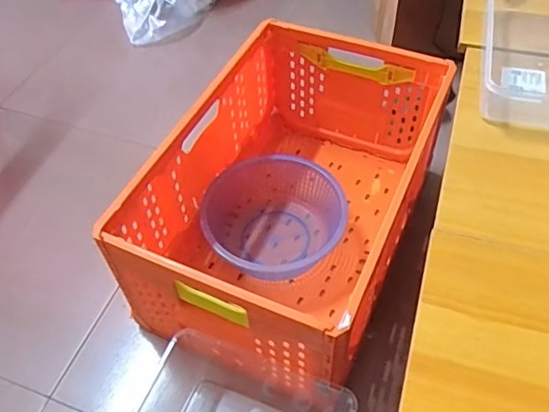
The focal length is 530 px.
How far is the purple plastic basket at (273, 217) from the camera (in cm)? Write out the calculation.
Endpoints: (200, 217), (348, 217)
Actual size ≈ 30.5 cm
Size in the image = 348 − 200 = 148 px
Depth = focal length × actual size / size in the image = 530 × 30.5 / 148 = 109.2 cm
